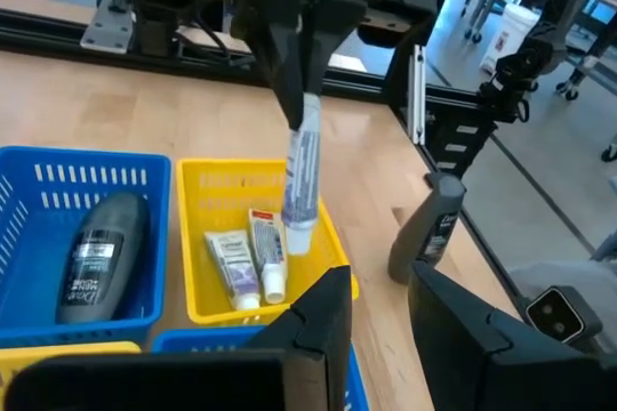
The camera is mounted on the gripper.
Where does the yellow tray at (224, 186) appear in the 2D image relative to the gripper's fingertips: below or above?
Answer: Above
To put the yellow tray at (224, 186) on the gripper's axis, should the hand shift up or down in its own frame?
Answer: Down
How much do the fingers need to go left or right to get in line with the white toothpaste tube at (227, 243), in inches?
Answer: Left: 4.3 inches
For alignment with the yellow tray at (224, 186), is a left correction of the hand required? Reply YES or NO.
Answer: YES
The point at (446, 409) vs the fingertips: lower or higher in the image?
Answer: Lower
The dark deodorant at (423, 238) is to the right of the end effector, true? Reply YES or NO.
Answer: YES
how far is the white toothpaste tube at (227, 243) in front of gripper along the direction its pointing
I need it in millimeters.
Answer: Approx. 188 millimeters
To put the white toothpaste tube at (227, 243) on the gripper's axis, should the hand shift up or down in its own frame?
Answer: Down
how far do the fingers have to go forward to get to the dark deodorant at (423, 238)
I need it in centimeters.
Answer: Approx. 18.7 centimeters
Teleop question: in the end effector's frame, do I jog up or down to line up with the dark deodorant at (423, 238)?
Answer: Down
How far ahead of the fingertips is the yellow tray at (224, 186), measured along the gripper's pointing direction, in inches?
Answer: Approx. 8.7 inches
